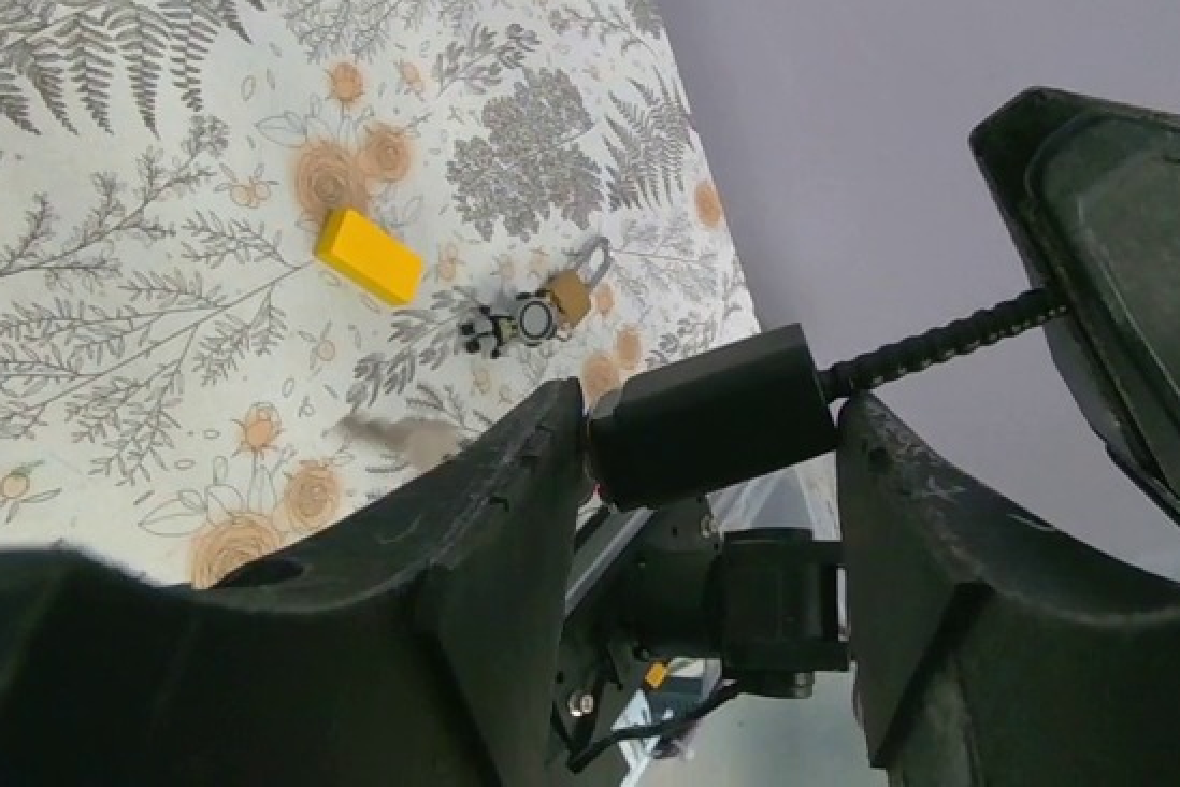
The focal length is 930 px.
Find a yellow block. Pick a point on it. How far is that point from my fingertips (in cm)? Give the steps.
Where the fingertips would meet: pixel (704, 397), depth ≈ 14.9 cm
Yellow block: pixel (355, 248), depth ≈ 42.8 cm
Ahead = object depth - fingertip depth = 42.8 - 14.9 = 27.9 cm
Right of the fingertips ≈ -16.6 cm
Down from the fingertips ≈ -3.4 cm
Total distance = sqrt(ahead^2 + right^2 + down^2) = sqrt(27.9^2 + (-16.6)^2 + (-3.4)^2) = 32.6 cm
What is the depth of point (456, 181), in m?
0.508
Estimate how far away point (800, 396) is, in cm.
13.6
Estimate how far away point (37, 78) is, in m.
0.330
